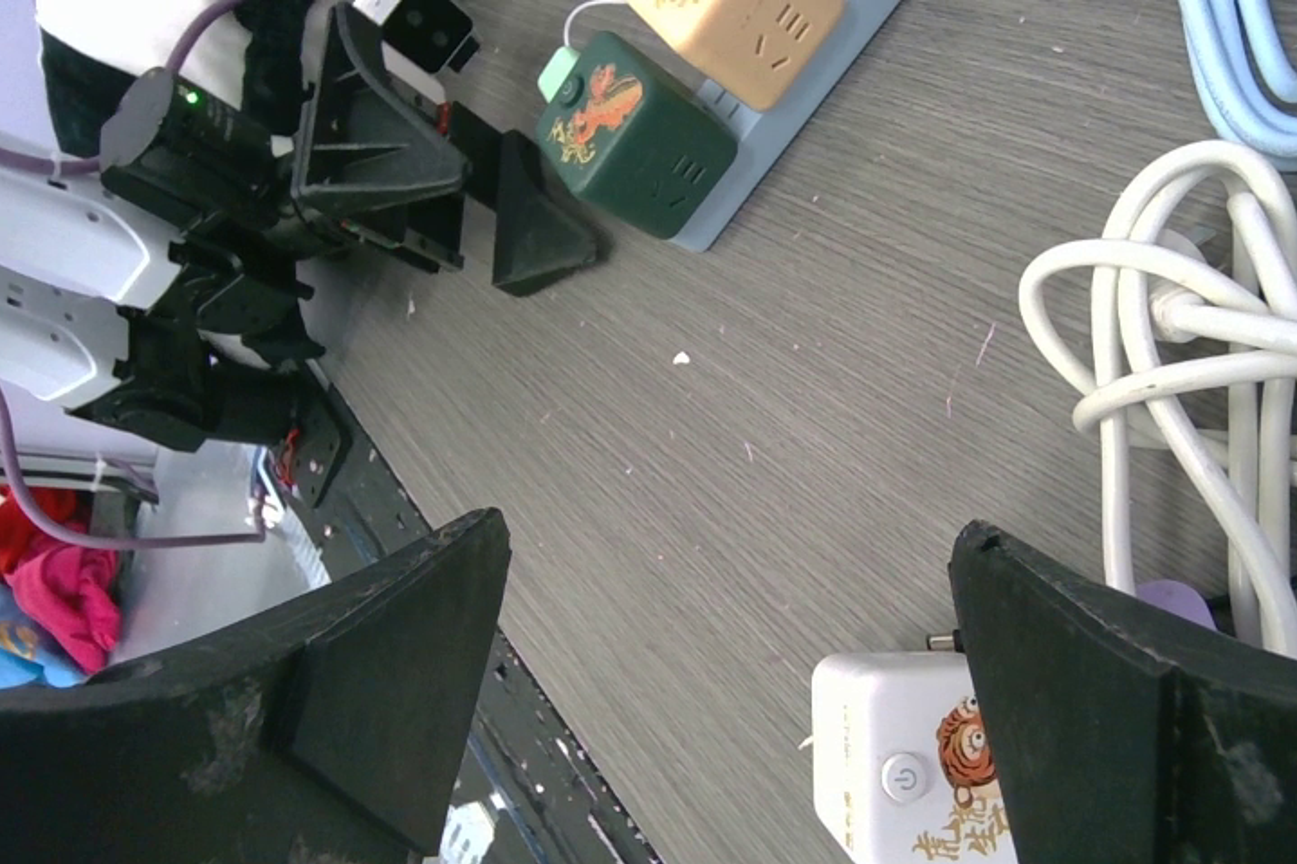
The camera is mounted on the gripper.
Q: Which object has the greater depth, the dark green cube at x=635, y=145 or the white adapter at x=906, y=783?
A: I'd go with the dark green cube.
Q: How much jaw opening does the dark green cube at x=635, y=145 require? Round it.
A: 3 inches
